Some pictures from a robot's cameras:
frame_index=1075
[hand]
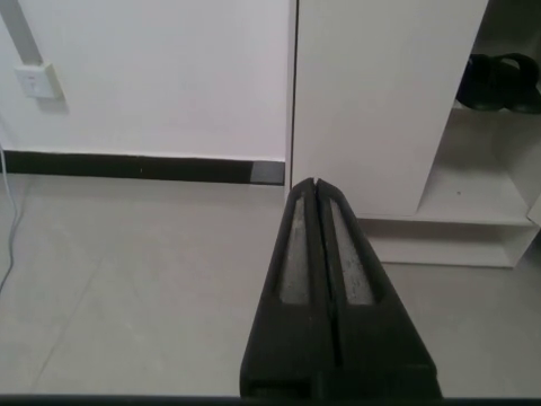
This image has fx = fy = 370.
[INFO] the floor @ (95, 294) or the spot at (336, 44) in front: The spot at (336, 44)
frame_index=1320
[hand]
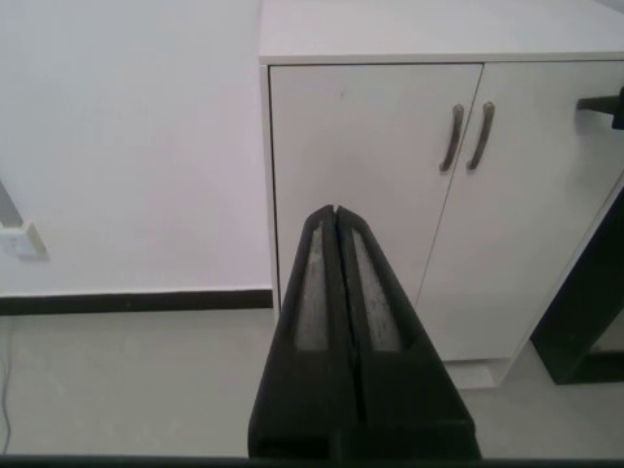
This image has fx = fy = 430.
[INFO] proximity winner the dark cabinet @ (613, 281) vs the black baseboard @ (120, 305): The dark cabinet
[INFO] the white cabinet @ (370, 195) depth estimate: 61.4cm
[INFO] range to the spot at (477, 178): 61.4cm
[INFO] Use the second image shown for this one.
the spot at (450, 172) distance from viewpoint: 60.2cm
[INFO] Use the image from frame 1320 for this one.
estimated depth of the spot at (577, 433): 98.9cm
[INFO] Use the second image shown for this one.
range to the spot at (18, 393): 100.2cm
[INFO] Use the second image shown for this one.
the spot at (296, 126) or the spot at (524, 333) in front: The spot at (296, 126)
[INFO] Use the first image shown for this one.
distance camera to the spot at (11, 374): 68.6cm
